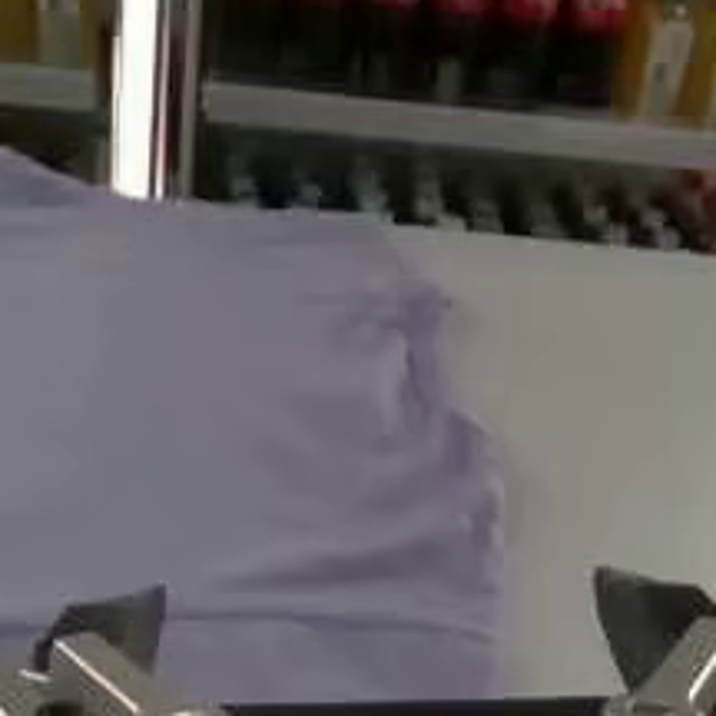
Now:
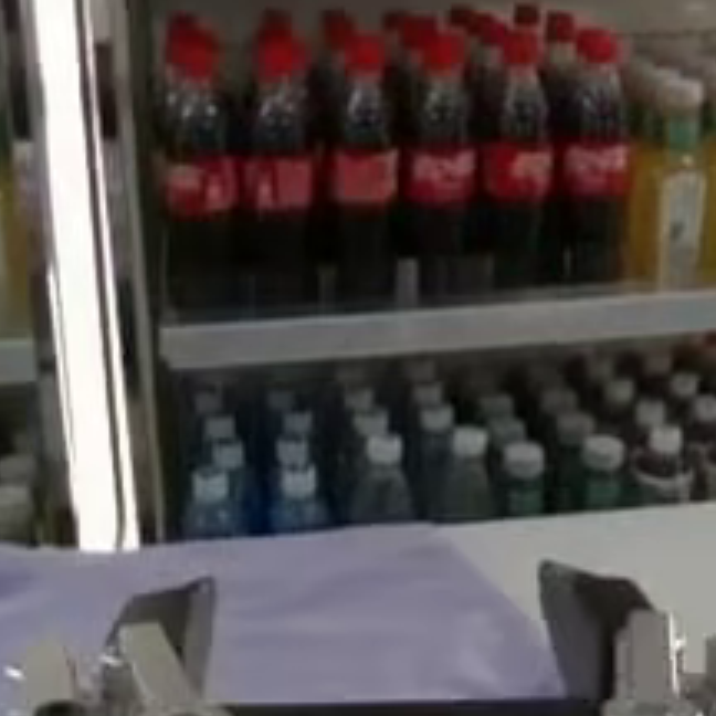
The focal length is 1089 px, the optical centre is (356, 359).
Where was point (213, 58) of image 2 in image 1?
out of view
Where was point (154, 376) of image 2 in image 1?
[193, 125]
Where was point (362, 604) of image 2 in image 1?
[306, 251]
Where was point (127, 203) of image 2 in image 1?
out of view
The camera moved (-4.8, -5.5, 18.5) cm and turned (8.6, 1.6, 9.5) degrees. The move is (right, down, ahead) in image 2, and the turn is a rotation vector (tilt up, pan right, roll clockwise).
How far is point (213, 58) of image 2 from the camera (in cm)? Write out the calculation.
Match in image 1: out of view, so can't triangulate
Depth by eye ≈ 92.5 cm
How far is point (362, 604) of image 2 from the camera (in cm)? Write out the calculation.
Match in image 1: (306, 251)
Lens distortion: small
With the camera's turn undone = (306, 251) rotated by (-8.6, -1.6, -9.5) degrees = (272, 426)
Shift in y = 426 − 604 = -178 px
Pixels from centre = 426 − 359 = 67 px
Depth = (focal length × move down − pixels from centre × move ahead) ÷ shift = (1089 × (-5.5) − 67 × 18.5) ÷ (-178) = (-5989.5 − 1239.5) ÷ (-178) = -7229 ÷ (-178) = 40.6 cm
